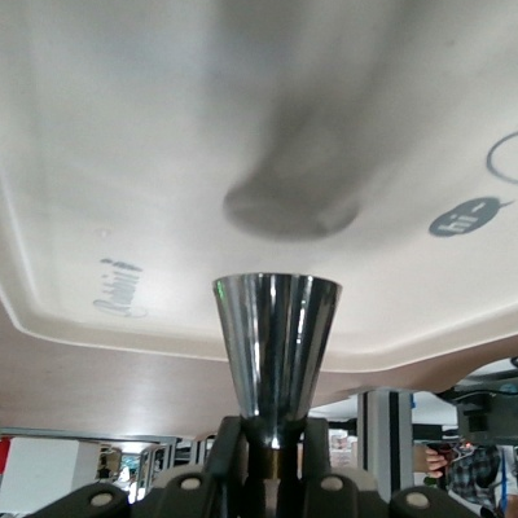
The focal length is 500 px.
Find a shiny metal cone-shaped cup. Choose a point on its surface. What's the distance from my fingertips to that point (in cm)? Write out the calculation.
Where the fingertips would meet: pixel (273, 466), depth ≈ 16.4 cm
Shiny metal cone-shaped cup: pixel (276, 316), depth ≈ 13.8 cm
Forward = object depth − fingertip depth = 13.8 − 16.4 = -2.6 cm
Right of the fingertips ≈ 0.3 cm
Down from the fingertips ≈ -5.1 cm
Total distance = √(forward² + right² + down²) = √((-2.6)² + 0.3² + (-5.1)²) = 5.7 cm
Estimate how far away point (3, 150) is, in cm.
12.5
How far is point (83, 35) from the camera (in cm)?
9.1
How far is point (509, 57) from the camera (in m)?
0.094
